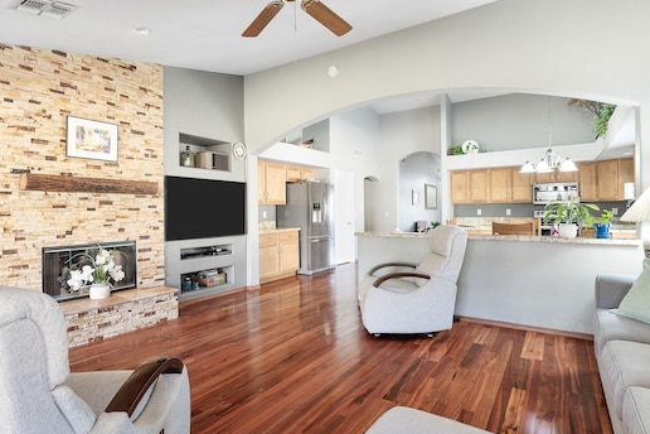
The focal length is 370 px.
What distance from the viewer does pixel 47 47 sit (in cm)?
359

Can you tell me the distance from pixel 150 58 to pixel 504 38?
3925 mm

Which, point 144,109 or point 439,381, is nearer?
point 439,381

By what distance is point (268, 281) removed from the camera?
20.7ft

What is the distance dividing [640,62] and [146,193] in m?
5.06

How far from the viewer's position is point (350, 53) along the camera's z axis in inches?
183

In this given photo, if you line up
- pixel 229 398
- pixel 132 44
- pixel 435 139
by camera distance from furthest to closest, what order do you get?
pixel 435 139, pixel 132 44, pixel 229 398

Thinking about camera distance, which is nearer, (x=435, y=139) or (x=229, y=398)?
(x=229, y=398)

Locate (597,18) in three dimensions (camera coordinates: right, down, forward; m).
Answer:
(2.42, -1.77, 3.39)

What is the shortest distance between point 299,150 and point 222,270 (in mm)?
2752

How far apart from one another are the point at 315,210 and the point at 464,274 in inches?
142

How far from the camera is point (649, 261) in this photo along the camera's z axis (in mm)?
2662

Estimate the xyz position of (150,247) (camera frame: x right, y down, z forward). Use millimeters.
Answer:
(-2152, 379, 4458)

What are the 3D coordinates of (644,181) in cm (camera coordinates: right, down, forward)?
(270, -30, 324)

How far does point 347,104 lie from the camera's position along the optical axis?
4.68 metres

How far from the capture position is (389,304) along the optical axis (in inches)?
134

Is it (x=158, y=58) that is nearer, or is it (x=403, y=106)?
(x=158, y=58)

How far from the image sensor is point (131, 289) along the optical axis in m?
4.22

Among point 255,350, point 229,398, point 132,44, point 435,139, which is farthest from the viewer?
point 435,139

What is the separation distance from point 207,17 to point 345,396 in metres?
3.44

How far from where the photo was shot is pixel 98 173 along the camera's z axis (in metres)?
4.03

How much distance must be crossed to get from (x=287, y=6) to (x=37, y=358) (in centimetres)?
350

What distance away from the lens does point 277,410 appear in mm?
2194
